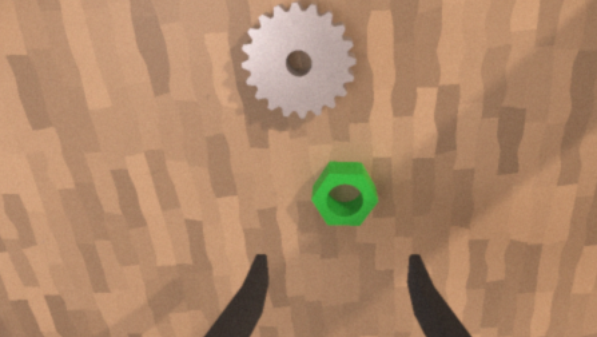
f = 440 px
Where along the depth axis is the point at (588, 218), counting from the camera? 20.3 centimetres
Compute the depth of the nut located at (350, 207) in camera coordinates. 20.4 centimetres
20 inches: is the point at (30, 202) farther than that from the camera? no
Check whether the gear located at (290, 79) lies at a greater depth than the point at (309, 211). no
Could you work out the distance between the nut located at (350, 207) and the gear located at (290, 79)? 6.6 centimetres
